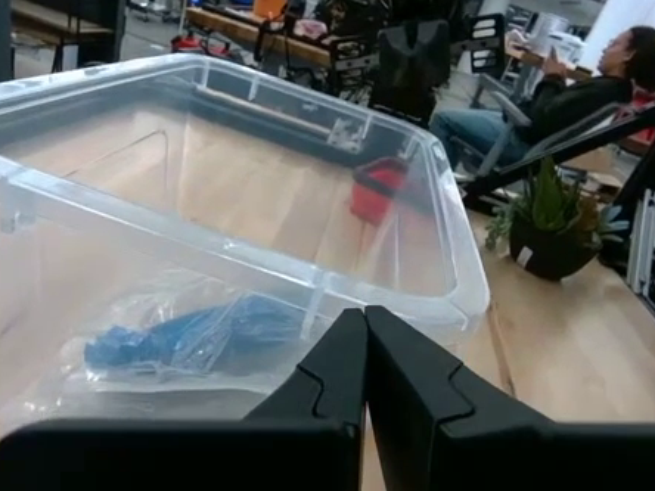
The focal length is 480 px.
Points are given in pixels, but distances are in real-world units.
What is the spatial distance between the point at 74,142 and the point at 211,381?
0.416ft

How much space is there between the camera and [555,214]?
0.53 meters

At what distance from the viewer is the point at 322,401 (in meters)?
0.06

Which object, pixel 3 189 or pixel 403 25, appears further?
pixel 403 25

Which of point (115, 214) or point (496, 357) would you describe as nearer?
point (115, 214)

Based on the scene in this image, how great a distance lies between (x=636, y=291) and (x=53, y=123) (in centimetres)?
68.2

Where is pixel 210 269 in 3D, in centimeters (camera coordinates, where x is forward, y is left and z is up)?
(13.1, 3.2, -0.7)

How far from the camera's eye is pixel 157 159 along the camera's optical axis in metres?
0.31

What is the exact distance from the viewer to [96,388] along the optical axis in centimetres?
20.1

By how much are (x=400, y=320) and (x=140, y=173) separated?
0.803ft

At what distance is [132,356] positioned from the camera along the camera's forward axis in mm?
188

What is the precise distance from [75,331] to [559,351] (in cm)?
40.8

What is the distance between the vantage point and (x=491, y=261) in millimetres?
572

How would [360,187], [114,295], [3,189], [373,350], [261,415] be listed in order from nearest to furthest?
[261,415]
[373,350]
[3,189]
[114,295]
[360,187]

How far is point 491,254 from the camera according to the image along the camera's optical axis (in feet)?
1.96

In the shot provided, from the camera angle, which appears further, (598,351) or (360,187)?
(598,351)

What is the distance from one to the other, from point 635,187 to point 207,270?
0.72 meters

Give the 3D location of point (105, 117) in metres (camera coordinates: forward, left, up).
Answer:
(0.237, 0.111, 0.064)

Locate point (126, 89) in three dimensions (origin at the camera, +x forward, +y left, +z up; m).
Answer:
(0.249, 0.106, 0.082)

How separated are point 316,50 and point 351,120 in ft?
6.34

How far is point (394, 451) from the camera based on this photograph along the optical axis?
7.9 cm

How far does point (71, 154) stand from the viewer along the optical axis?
21.6 cm

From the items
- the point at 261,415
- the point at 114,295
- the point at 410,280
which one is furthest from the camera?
the point at 410,280
